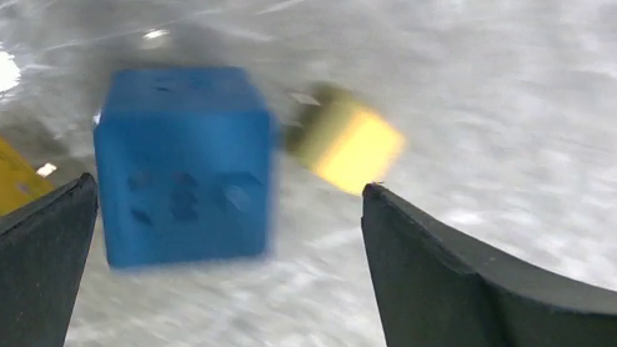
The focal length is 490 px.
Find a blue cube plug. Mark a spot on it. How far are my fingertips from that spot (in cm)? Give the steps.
Where the fingertips would meet: pixel (228, 192), depth ≈ 14.9 cm
Blue cube plug: pixel (184, 136), depth ≈ 15.1 cm
Ahead = object depth − fingertip depth = 15.1 − 14.9 = 0.2 cm
Right of the fingertips ≈ -1.4 cm
Down from the fingertips ≈ -1.7 cm
Straight-line distance = √(ahead² + right² + down²) = √(0.2² + (-1.4)² + (-1.7)²) = 2.2 cm
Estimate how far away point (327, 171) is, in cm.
23.7
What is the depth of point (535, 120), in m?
0.299
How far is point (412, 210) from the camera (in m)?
0.119
